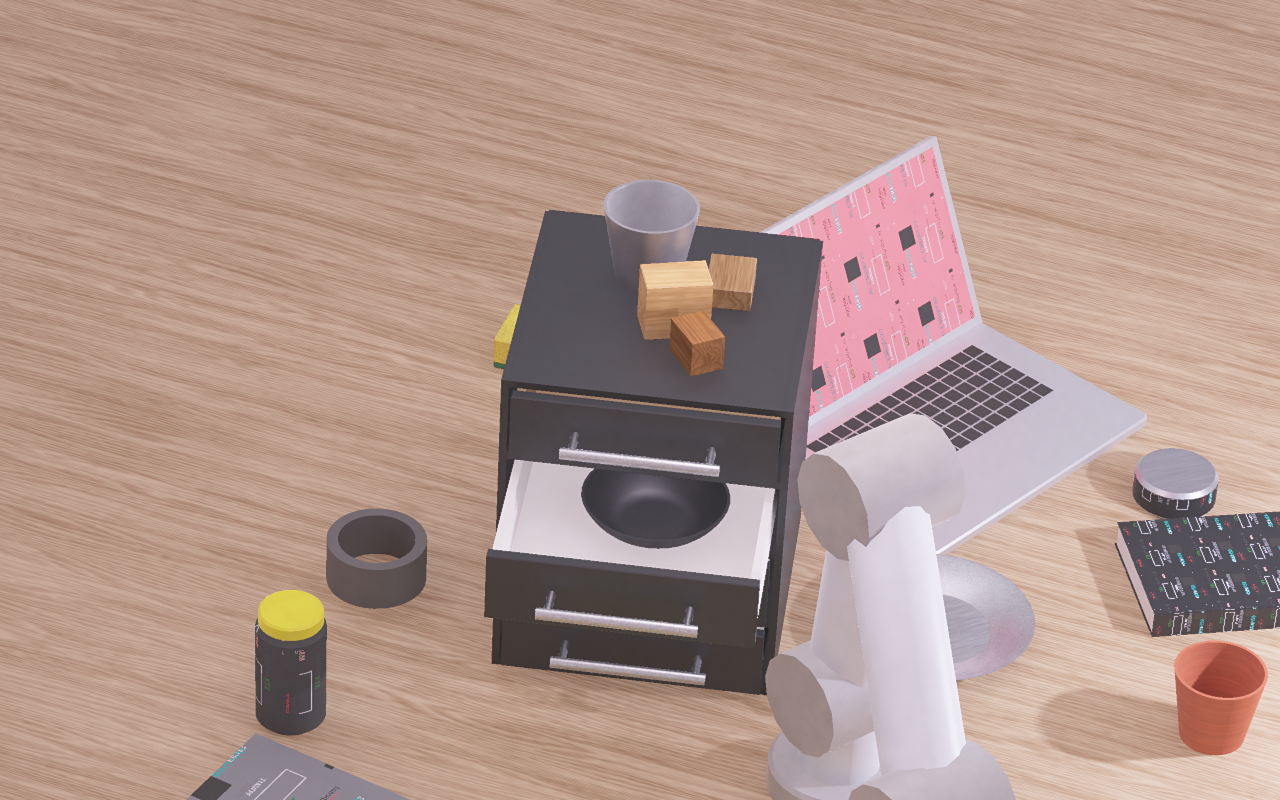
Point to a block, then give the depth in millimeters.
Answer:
[697, 343], 4358 millimeters

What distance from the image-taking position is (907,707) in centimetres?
409.4

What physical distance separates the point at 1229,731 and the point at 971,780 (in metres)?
0.48

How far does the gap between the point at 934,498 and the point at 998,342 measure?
0.85 meters

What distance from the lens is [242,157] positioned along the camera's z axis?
17.232 feet

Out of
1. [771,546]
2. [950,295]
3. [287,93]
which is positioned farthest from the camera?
[287,93]

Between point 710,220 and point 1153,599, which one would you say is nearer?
point 1153,599

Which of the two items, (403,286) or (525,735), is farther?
(403,286)

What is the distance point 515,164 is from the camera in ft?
17.28

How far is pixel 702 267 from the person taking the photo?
441.6 centimetres

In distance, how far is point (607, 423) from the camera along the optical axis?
435.8 centimetres

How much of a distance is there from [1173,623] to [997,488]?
0.875ft

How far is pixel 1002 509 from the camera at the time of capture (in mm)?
4772

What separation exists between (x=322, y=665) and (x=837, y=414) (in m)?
0.72

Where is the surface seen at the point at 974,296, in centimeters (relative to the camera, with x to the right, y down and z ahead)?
(35.5, -11.0, 502.7)

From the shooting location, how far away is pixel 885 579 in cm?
413.4

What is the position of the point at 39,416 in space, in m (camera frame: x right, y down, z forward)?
(-0.614, 0.017, 4.846)

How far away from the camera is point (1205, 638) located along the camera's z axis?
463.7 centimetres
